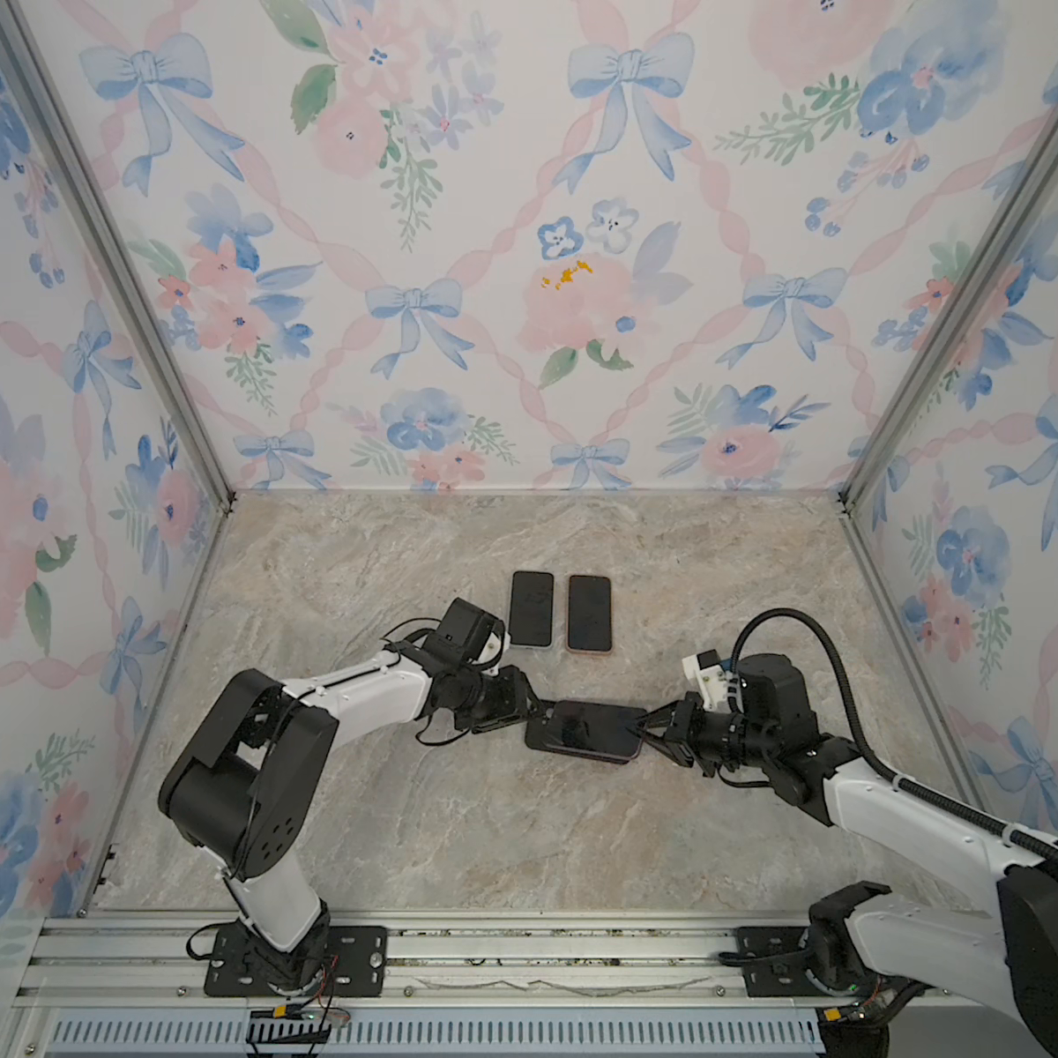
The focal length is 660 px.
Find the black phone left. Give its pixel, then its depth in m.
(531, 606), 1.071 m
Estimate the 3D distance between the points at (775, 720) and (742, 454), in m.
0.654
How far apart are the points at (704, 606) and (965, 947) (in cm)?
60.8
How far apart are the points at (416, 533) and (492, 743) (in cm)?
42.0
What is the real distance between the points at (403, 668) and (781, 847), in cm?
55.8
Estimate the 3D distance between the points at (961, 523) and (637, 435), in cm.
51.1
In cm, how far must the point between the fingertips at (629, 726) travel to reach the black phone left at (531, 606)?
28.9
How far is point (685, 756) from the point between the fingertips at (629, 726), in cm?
9.4
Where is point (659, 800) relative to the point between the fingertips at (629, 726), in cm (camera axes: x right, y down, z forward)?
4.7, 10.7, 3.4
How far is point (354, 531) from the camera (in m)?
1.181
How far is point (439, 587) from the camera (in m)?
1.101
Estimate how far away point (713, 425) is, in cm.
115.9
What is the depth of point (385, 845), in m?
0.845
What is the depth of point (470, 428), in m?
1.161
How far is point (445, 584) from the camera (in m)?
1.106
